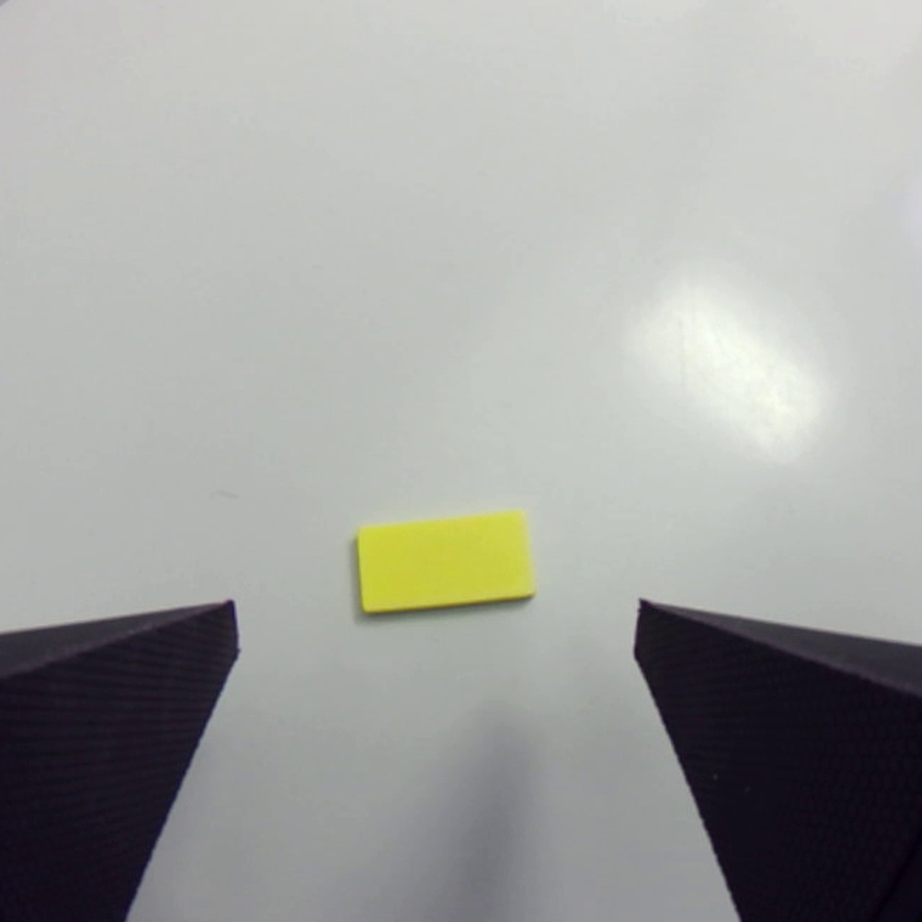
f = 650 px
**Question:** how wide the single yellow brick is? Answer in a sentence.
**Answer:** The single yellow brick measures 0.022m across.

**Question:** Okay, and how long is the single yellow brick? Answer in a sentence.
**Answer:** The span of the single yellow brick along its longest direction is 0.042m.

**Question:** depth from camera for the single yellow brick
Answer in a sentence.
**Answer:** The distance from the camera to the single yellow brick is 0.155m.

